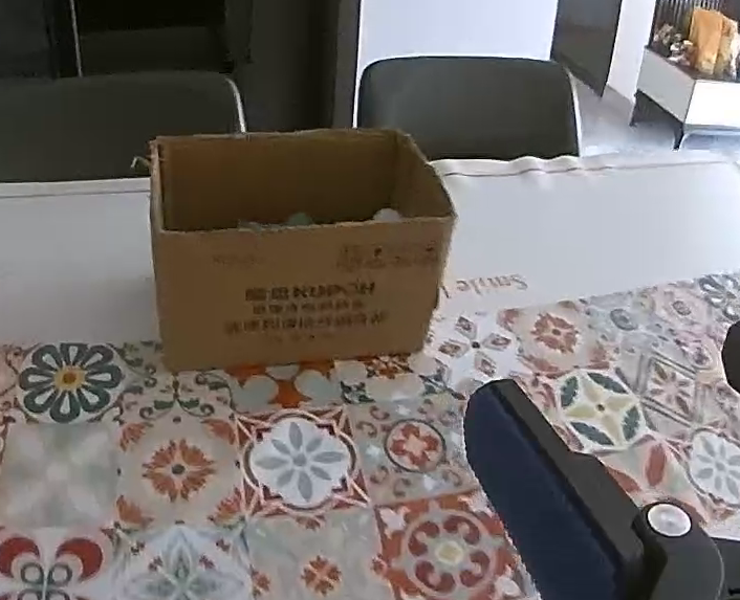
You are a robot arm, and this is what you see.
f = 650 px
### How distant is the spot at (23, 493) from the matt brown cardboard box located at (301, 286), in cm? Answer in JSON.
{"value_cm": 26.7}

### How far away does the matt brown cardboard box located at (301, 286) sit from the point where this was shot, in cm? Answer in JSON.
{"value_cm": 49.9}

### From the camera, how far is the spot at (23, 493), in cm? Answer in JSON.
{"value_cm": 41.7}

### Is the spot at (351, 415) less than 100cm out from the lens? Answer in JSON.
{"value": true}

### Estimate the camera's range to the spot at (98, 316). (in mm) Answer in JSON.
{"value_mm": 571}

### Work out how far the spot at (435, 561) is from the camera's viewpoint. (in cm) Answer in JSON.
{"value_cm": 43.6}

